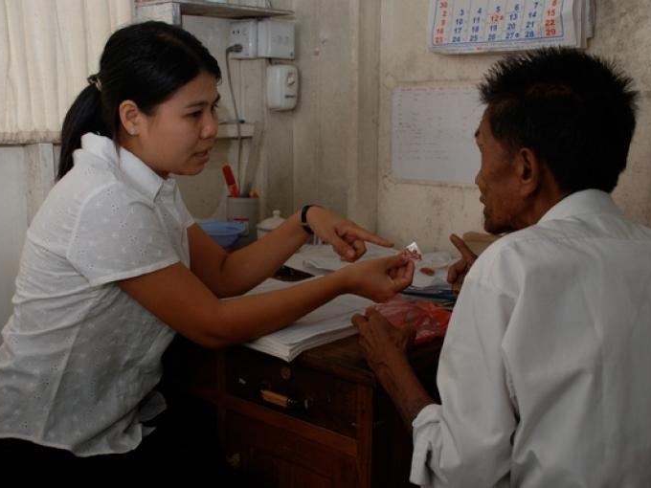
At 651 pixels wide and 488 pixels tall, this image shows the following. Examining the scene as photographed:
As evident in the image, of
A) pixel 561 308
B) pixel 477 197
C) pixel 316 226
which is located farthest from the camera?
pixel 477 197

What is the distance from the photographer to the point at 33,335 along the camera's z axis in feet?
5.02

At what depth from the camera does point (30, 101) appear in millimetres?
2049

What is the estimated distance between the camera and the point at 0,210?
208cm

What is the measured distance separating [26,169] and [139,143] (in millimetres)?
674

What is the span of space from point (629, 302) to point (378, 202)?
1.52 metres

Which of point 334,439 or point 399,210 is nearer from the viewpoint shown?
point 334,439

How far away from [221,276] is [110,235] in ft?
1.60

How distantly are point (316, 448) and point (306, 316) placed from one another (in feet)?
0.98

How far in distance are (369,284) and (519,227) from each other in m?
0.45

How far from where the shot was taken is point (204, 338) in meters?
1.53

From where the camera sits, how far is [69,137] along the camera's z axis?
5.33 ft

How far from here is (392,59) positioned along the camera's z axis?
2387 millimetres

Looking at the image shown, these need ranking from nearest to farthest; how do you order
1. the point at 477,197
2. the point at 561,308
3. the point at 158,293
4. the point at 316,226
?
the point at 561,308 < the point at 158,293 < the point at 316,226 < the point at 477,197

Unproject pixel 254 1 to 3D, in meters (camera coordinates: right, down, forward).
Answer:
(-0.23, -0.78, 2.53)

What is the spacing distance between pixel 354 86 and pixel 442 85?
289mm

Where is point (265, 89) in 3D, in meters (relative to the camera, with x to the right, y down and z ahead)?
(-0.20, -0.51, 2.61)

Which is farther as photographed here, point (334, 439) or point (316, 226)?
point (316, 226)

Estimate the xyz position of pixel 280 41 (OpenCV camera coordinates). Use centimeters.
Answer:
(-14, -65, 253)

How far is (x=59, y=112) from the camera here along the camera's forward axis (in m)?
2.12

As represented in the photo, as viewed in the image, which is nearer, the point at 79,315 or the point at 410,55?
the point at 79,315

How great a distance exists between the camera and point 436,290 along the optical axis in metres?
1.90

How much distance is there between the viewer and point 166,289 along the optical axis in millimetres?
1483
